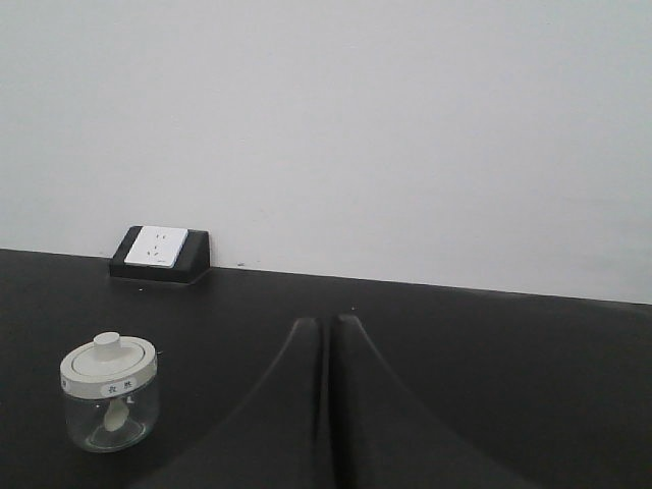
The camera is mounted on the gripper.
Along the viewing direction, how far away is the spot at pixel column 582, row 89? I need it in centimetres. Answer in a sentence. The z-distance from the camera to the spot at pixel column 582, row 89 is 75.5 cm.
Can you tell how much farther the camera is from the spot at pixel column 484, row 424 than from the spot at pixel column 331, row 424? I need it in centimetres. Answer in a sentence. From the viewpoint, the spot at pixel column 484, row 424 is farther than the spot at pixel column 331, row 424 by approximately 41.8 cm.
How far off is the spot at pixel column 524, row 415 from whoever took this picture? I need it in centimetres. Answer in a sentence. The distance from the camera to the spot at pixel column 524, row 415 comes out to 53.5 cm.
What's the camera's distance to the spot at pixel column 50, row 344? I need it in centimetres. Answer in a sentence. The depth of the spot at pixel column 50, row 344 is 64.6 cm.
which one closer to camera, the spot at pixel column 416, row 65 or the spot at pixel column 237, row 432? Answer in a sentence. Comparing how far the spot at pixel column 416, row 65 and the spot at pixel column 237, row 432 are from the camera, the nearer is the spot at pixel column 237, row 432.
